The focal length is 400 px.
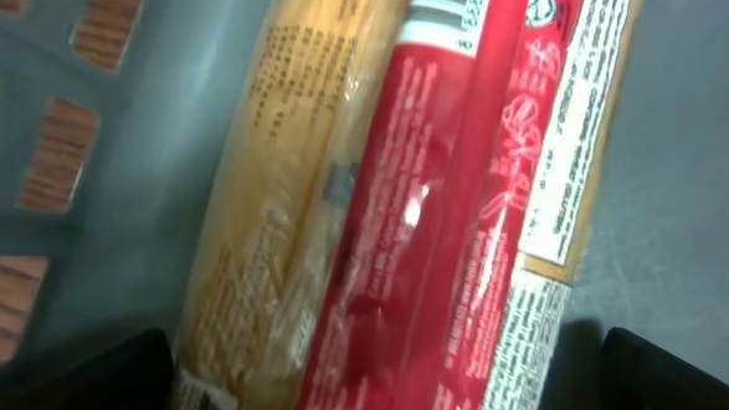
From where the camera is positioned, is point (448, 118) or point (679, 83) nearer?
point (448, 118)

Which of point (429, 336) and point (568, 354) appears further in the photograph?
point (568, 354)

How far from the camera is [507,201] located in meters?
0.066

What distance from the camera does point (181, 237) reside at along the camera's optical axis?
10.5cm

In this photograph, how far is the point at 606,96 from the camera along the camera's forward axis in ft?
0.245

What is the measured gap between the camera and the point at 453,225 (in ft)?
0.215

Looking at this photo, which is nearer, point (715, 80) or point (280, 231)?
point (280, 231)

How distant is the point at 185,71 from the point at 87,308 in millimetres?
65

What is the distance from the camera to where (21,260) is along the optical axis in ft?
0.310

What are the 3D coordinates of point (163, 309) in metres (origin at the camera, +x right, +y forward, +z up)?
(-0.050, 0.102, -0.026)

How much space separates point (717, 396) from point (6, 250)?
13.6 cm

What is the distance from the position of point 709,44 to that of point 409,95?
8.8 cm

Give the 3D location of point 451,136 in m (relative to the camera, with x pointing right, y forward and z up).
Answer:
(0.015, 0.068, 0.012)

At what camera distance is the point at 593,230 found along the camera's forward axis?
0.316ft

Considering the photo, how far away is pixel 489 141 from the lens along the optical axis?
6.7 centimetres

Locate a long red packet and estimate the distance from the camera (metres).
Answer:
(452, 208), 0.066 metres

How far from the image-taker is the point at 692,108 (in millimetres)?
97

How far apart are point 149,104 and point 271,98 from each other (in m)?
0.043
